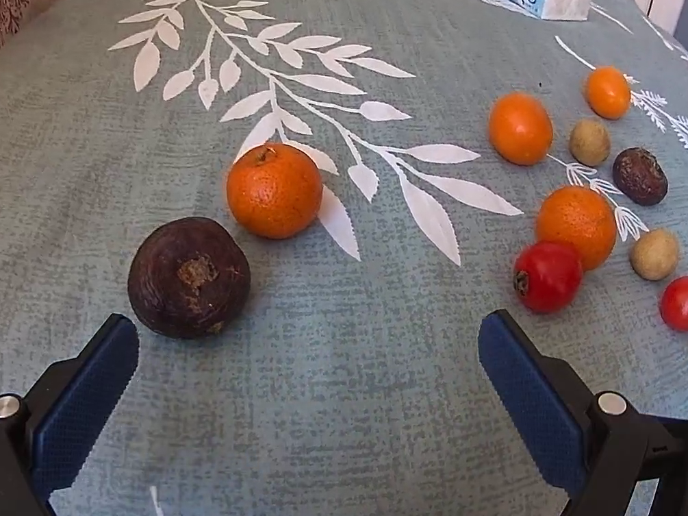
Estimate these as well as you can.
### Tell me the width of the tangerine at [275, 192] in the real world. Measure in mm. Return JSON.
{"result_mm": 38}

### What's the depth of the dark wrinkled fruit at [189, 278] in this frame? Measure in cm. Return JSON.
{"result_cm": 12.9}

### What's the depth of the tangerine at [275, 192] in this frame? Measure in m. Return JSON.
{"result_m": 0.155}

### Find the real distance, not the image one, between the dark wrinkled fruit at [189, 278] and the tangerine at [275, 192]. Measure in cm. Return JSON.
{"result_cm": 4.6}

